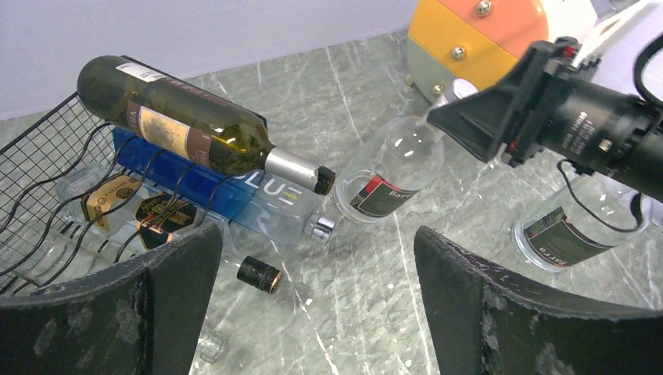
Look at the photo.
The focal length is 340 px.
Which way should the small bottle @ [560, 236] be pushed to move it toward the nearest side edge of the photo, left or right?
right
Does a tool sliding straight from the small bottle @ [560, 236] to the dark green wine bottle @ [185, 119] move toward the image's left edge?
yes
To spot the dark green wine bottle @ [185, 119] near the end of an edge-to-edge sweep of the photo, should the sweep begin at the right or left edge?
right
